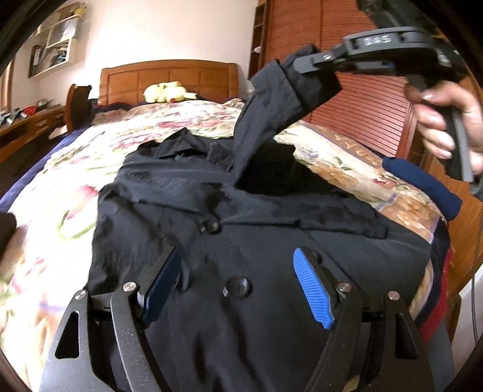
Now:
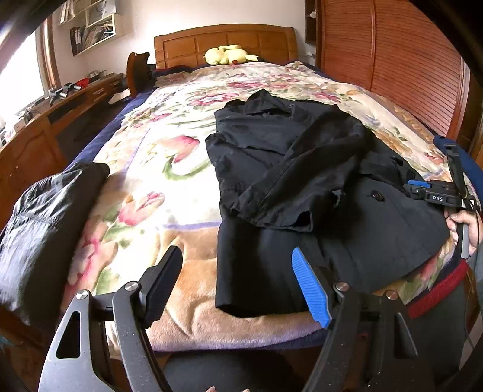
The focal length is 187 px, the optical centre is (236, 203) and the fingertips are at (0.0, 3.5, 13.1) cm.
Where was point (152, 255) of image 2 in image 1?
[26, 332]
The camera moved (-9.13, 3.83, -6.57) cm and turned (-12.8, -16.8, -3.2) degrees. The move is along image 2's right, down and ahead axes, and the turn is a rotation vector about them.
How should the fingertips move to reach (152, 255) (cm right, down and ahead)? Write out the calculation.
In image 1: (26, 332)
Lens distortion: too large to triangulate
Depth by eye: about 19.5 cm
Right of the camera: about -9.7 cm
Down from the camera: about 6.0 cm
From the fingertips = (right, down, depth) - fingertips = (-9.7, 6.0, 19.5) - (0.0, 3.5, 13.1) = (-9.7, 2.5, 6.4) cm
Between the fingers? no
